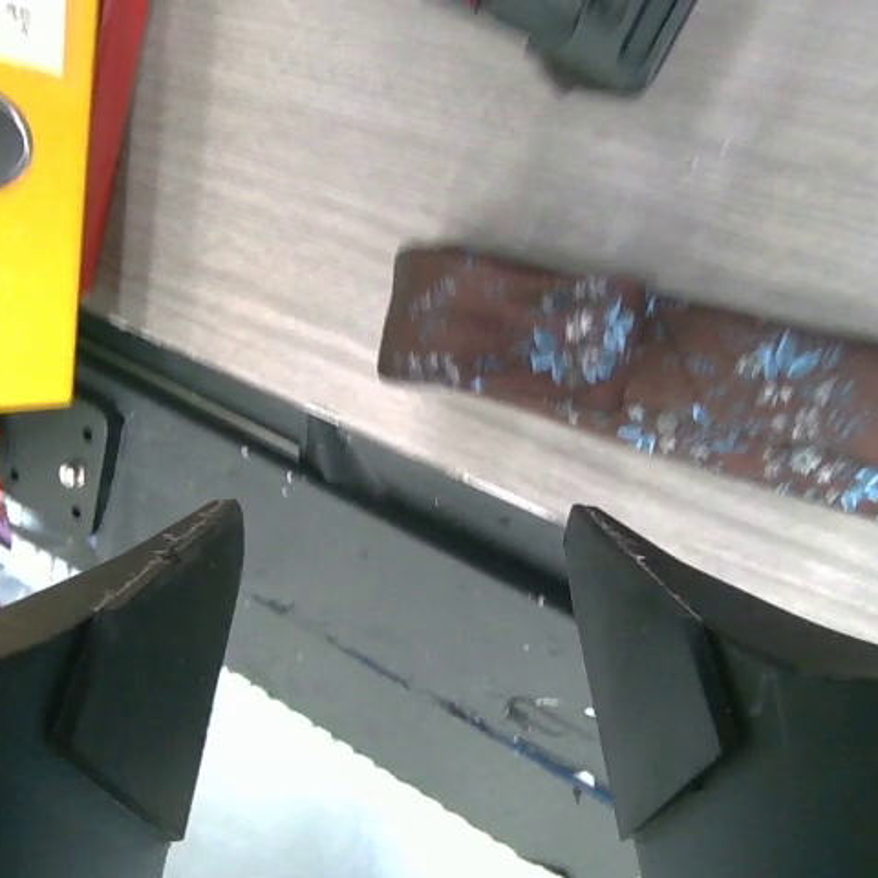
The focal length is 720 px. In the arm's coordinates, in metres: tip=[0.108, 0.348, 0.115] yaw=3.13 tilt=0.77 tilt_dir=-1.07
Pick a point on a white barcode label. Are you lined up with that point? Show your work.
White barcode label: at (15, 32)
Going straight down, the gripper lands at: (536, 432)
Error right in the picture ≈ -0.145 m
Error up in the picture ≈ 0.122 m
Picture right, in the arm's axes = (cos(yaw), sin(yaw)) = (cos(3.13), sin(3.13)) = (-1.000, 0.012)
Picture up, in the arm's axes = (-sin(yaw), cos(yaw)) = (-0.012, -1.000)
Move = error right × picture right + error up × picture up = -0.145 × (-1.000, 0.012) + 0.122 × (-0.012, -1.000) = (0.144, -0.124) m
Goal = tip + move = (0.108, 0.348) + (0.144, -0.124) = (0.252, 0.224) m
Distance to move = √(0.144² + (-0.124)²) = 0.190 m
Lined up (within 0.02 m)? 0.190 ≥ 0.02, so no
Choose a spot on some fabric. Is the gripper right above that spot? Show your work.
Fabric: at (860, 428)
Going straight down, the gripper lands at: (536, 432)
Error right in the picture ≈ 0.092 m
Error up in the picture ≈ 0.012 m
Picture right, in the arm's axes = (cos(yaw), sin(yaw)) = (cos(3.13), sin(3.13)) = (-1.000, 0.012)
Picture up, in the arm's axes = (-sin(yaw), cos(yaw)) = (-0.012, -1.000)
Move = error right × picture right + error up × picture up = 0.092 × (-1.000, 0.012) + 0.012 × (-0.012, -1.000) = (-0.092, -0.011) m
Goal = tip + move = (0.108, 0.348) + (-0.092, -0.011) = (0.016, 0.337) m
Distance to move = √((-0.092)² + (-0.011)²) = 0.093 m
Lined up (within 0.02 m)? 0.093 ≥ 0.02, so no
